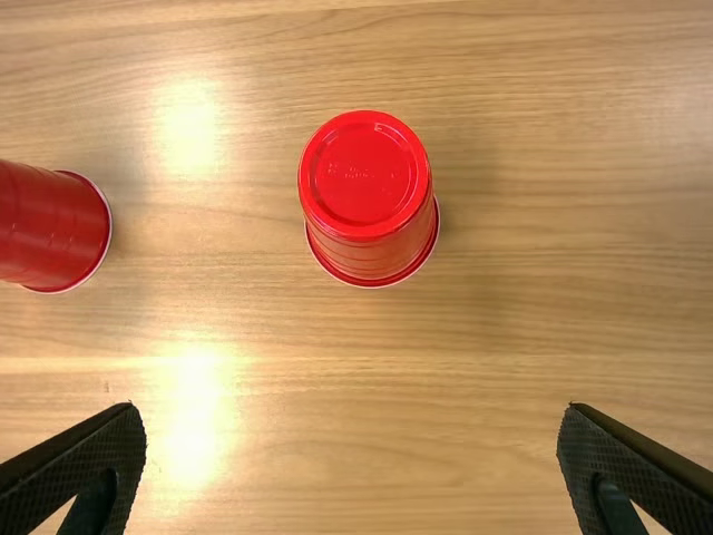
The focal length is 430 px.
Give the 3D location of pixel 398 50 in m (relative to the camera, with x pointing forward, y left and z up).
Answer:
(0.324, -0.037, 0.165)

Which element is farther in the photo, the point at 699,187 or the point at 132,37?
the point at 132,37

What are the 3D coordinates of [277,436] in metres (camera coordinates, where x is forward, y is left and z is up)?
(0.307, 0.051, -0.119)

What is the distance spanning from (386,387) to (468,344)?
6.5 cm

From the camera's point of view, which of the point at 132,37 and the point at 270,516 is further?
the point at 132,37

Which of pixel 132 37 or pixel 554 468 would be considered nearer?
pixel 554 468

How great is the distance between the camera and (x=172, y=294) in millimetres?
323

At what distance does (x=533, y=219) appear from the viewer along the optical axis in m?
0.30

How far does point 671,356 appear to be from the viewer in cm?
28.9

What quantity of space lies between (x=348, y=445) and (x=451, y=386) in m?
0.08

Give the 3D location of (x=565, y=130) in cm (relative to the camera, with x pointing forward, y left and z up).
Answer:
(30.9, -15.5, 10.0)

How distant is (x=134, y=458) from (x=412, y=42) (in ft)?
1.07

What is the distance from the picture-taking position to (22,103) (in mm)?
347

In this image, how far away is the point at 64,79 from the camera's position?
1.136ft

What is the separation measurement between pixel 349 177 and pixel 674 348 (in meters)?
0.26

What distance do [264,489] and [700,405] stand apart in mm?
302

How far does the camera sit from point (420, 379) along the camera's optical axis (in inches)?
11.90

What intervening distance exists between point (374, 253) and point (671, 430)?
0.24 m

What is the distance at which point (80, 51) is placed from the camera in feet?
1.14

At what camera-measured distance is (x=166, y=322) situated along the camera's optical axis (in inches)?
12.64

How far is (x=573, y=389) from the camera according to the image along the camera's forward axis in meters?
0.29
